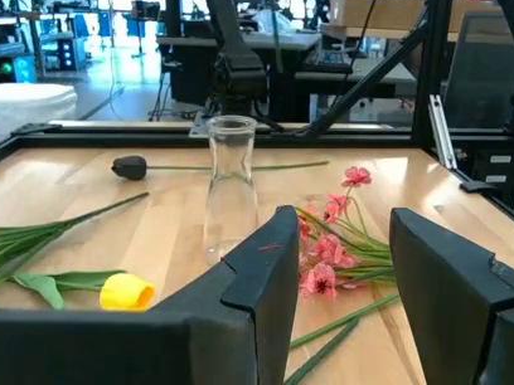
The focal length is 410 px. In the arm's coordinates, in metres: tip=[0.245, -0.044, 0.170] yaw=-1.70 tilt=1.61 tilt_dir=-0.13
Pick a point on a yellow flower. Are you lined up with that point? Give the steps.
Yellow flower: pixel (127, 292)
Going straight down, the gripper lands: below the image
Offset right in the image ~ -0.148 m
Offset up in the image ~ 0.173 m
Image right, in the arm's axes = (cos(yaw), sin(yaw)) = (cos(-1.70), sin(-1.70)) = (-0.129, -0.992)
Image up, in the arm's axes = (-sin(yaw), cos(yaw)) = (0.992, -0.129)
Move = offset right * image right + offset up * image up = -0.148 * (-0.129, -0.992) + 0.173 * (0.992, -0.129) = (0.191, 0.124) m
Goal = tip + move = (0.245, -0.044) + (0.191, 0.124) = (0.436, 0.080) m
Distance to move = sqrt(0.191**2 + 0.124**2) = 0.228 m
Lined up (within 0.02 m)? 0.228 >= 0.02, so no
